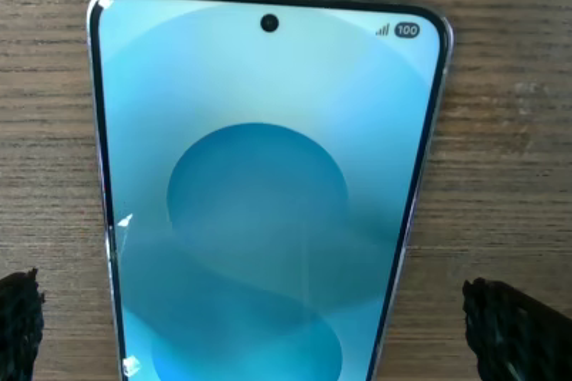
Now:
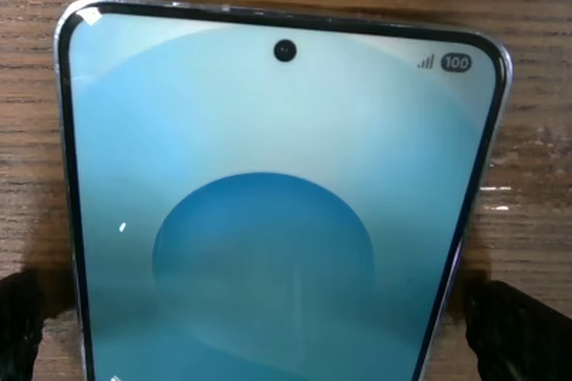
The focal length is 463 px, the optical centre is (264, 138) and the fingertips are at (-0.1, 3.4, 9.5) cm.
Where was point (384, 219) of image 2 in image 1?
[355, 161]
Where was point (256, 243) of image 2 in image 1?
[251, 183]
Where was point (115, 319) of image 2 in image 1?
[136, 253]
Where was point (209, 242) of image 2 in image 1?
[213, 183]
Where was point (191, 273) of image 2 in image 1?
[199, 209]
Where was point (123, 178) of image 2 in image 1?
[142, 129]
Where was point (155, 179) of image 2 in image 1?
[168, 130]
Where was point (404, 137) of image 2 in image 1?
[368, 92]
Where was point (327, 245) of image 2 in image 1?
[309, 184]
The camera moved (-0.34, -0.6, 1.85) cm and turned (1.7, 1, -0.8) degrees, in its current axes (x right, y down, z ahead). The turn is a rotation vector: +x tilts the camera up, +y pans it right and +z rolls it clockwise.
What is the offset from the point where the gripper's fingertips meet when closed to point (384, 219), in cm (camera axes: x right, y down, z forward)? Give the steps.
In image 1: (355, 161)
Lens distortion: small
Corrected for the turn = (355, 161) rotated by (-1.7, -1, 0.8) degrees = (346, 176)
Shift in y = 176 - 219 = -43 px
Pixels from centre = 176 - 138 = 38 px
Depth = (focal length * move down - pixels from centre * move ahead) / shift = (463 * (-0.6) - 38 * 1.85) / (-43) = (-277.8 - 70.3) / (-43) = -348.1 / (-43) = 8.1 cm
Right of the camera = (x - centre x) * depth / focal length = (384 - 264) * 8.1 / 463 = 2.1 cm
Down from the camera = (y - centre y) * depth / focal length = (219 - 138) * 8.1 / 463 = 1.4 cm
Offset = (right, down, depth) - fingertips = (2.1, 1.4, 8.1) - (-0.1, 3.4, 9.5) = (2.2, -2.0, -1.4) cm
Would the fingertips close on that exact spot? no
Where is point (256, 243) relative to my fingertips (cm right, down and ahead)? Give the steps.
In image 1: (251, 183)
Lens distortion: small
Corrected for the turn = (251, 183) rotated by (-1.7, -1, 0.8) degrees = (242, 197)
Shift in y = 197 - 243 = -46 px
Pixels from centre = 197 - 138 = 59 px
Depth = (focal length * move down - pixels from centre * move ahead) / shift = (463 * (-0.6) - 59 * 1.85) / (-46) = (-277.8 - 109.15) / (-46) = -386.95 / (-46) = 8.4 cm
Right of the camera = (x - centre x) * depth / focal length = (256 - 264) * 8.4 / 463 = -0.1 cm
Down from the camera = (y - centre y) * depth / focal length = (243 - 138) * 8.4 / 463 = 1.9 cm
Offset = (right, down, depth) - fingertips = (-0.1, 1.9, 8.4) - (-0.1, 3.4, 9.5) = (0.0, -1.5, -1.1) cm
Would the fingertips close on that exact spot? maybe
